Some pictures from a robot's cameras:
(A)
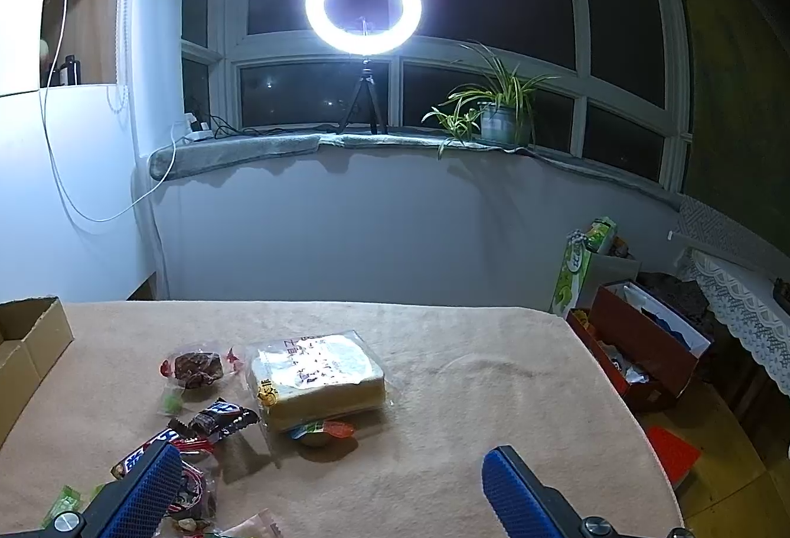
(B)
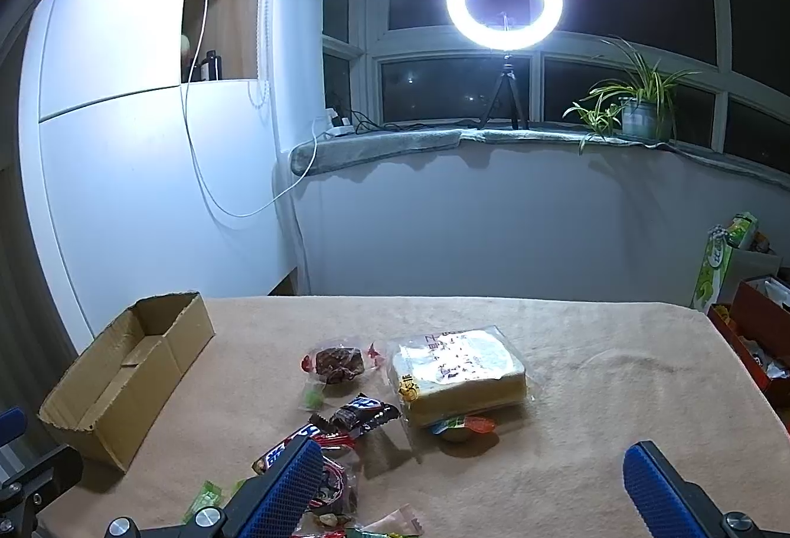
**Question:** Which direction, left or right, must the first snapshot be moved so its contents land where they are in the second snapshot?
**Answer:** Right

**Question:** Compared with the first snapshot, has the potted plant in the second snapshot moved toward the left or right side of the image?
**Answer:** Right

